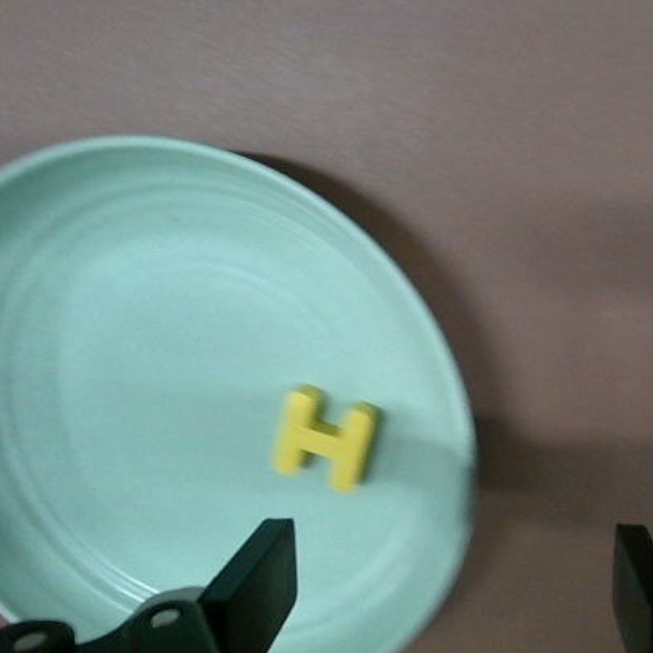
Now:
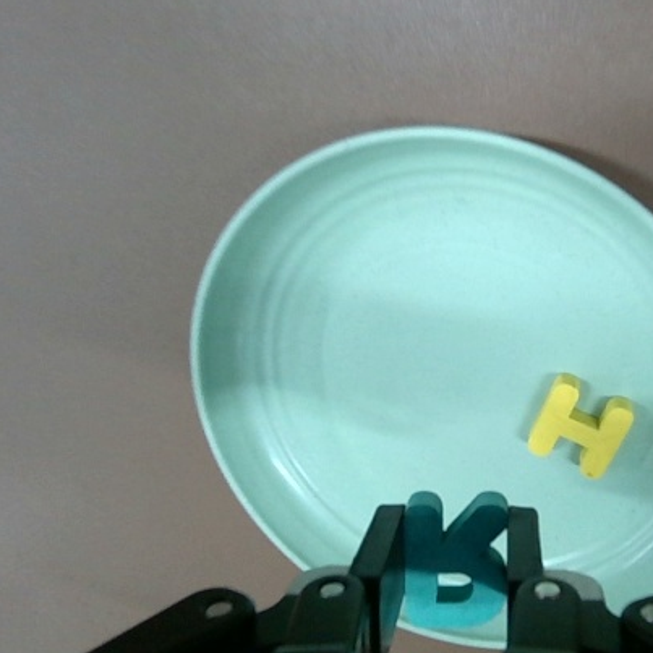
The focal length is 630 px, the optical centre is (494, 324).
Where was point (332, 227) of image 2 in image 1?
[48, 255]
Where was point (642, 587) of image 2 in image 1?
[403, 605]
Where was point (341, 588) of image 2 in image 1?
on the gripper
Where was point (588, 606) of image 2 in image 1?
on the gripper
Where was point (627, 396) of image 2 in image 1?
[368, 401]
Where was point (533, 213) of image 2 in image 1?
[243, 220]
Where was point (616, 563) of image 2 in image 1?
[382, 584]
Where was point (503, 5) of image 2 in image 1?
[190, 25]
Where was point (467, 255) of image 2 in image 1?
[189, 271]
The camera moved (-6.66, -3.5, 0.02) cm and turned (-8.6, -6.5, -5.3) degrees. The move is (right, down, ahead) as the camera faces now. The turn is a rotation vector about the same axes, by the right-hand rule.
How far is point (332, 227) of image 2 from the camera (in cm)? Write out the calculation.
Same point in image 1: (48, 255)
Lens distortion: small
With the camera's turn undone = (48, 255) rotated by (8.6, 6.5, 5.3) degrees = (148, 129)
Parallax in x = 148 - 332 = -184 px
Pixels from centre = 148 - 494 = -346 px
Depth = (focal length × move right - pixels from centre × move ahead) / parallax = (630 × (-6.66) - (-346) × 0.02) / (-184) = (-4195.8 - (-6.92)) / (-184) = -4188.88 / (-184) = 22.8 cm
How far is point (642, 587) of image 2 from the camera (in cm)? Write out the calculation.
Same point in image 1: (403, 605)
Lens distortion: small
With the camera's turn undone = (403, 605) rotated by (8.6, 6.5, 5.3) degrees = (458, 490)
Parallax in x = 458 - 642 = -184 px
Pixels from centre = 458 - 494 = -36 px
Depth = (focal length × move right - pixels from centre × move ahead) / parallax = (630 × (-6.66) - (-36) × 0.02) / (-184) = (-4195.8 - (-0.72)) / (-184) = -4195.08 / (-184) = 22.8 cm
